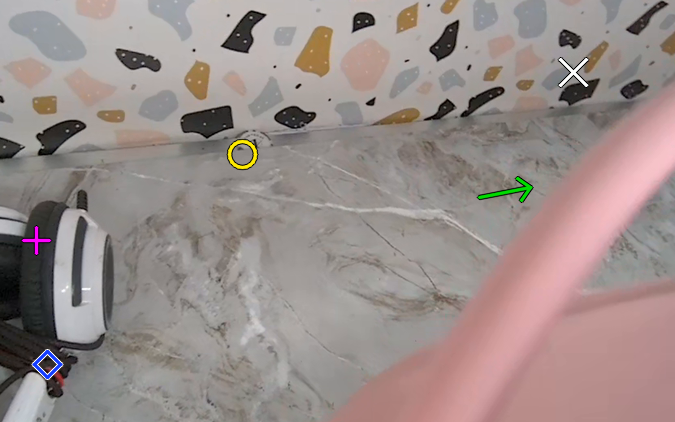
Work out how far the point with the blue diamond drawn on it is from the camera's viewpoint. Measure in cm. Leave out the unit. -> 32.1
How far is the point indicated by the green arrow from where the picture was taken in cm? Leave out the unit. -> 65.7
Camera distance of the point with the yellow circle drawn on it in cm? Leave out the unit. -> 56.8
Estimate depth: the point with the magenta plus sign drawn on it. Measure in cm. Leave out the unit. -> 33.2
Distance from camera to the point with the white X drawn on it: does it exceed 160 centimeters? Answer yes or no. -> no
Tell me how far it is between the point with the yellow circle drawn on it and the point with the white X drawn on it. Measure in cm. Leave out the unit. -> 45.1
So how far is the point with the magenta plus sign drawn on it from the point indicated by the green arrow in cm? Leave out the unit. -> 52.0
